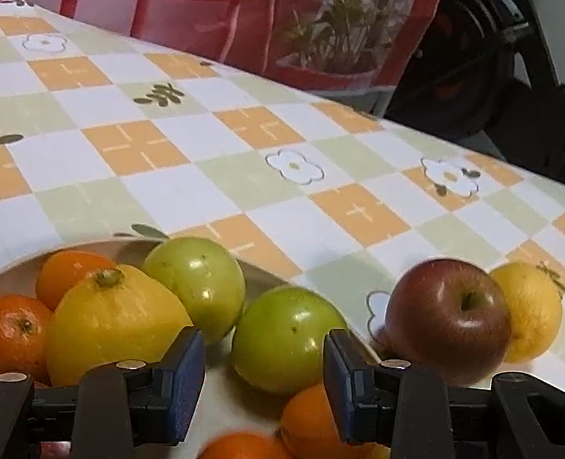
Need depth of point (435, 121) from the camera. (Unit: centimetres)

146.1 centimetres.

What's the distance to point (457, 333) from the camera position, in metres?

0.236 metres.

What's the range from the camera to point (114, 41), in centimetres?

46.8 centimetres.

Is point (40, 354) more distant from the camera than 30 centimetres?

No.

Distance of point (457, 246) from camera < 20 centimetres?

No.

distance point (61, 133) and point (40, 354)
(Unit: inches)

7.7 inches.

